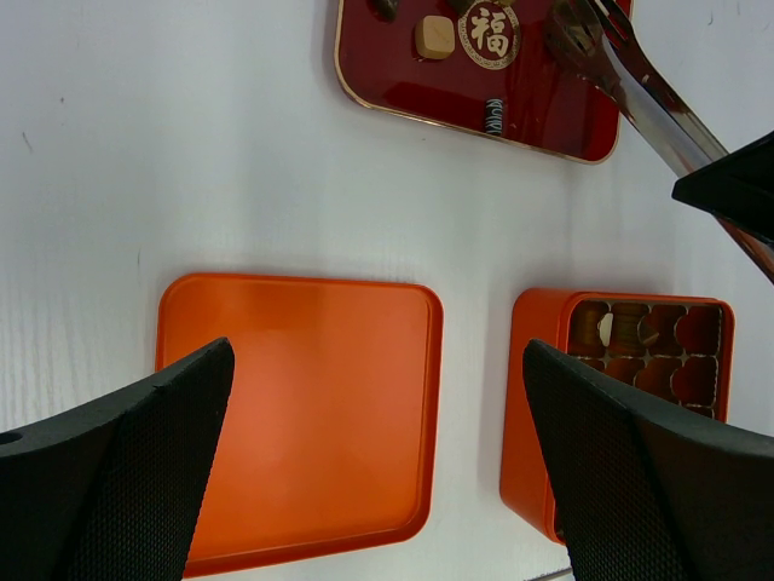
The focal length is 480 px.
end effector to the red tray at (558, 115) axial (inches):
10.7
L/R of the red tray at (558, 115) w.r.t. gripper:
right
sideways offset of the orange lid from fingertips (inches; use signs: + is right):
-1.6
